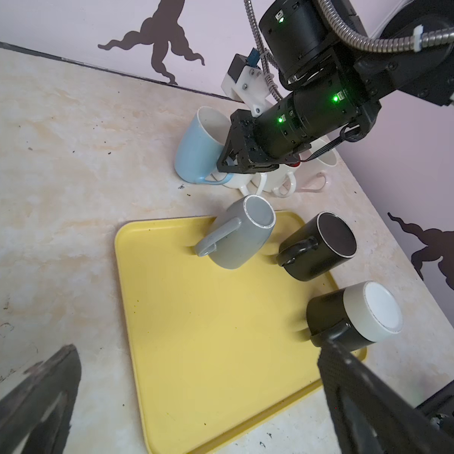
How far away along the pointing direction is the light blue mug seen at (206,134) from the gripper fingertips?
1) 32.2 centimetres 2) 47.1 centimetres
1)
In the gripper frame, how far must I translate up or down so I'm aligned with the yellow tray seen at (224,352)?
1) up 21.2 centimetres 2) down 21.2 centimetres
2)
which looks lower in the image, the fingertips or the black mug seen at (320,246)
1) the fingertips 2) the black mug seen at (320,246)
1)
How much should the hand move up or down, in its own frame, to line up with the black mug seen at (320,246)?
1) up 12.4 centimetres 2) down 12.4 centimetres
2)
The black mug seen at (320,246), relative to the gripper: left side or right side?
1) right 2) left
1)
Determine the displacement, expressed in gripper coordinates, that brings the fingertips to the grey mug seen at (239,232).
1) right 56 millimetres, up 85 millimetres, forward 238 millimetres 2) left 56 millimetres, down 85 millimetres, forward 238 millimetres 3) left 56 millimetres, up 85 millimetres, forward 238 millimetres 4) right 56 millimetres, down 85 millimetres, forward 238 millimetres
4)
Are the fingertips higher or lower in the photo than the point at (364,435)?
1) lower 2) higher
2)
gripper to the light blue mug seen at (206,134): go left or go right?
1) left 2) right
2)
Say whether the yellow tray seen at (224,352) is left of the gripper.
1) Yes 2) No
2)
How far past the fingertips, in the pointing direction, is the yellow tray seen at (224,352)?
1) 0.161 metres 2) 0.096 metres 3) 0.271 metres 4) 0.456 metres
1)
